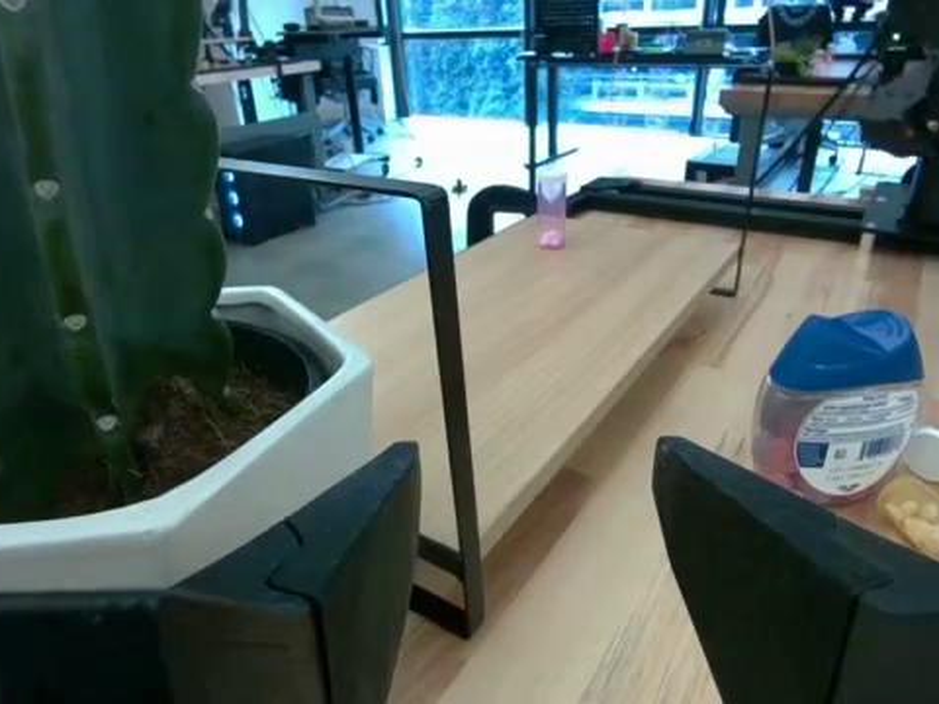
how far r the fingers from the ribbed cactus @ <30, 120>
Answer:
10.8 cm.
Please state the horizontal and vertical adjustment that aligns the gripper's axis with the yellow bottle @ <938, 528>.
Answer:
Right by 19.8 cm, down by 11.4 cm.
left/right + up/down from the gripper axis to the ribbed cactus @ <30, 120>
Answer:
Left by 8.9 cm, up by 5.7 cm.
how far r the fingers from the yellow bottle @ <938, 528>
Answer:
27.0 cm.
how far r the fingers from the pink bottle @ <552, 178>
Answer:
44.6 cm.
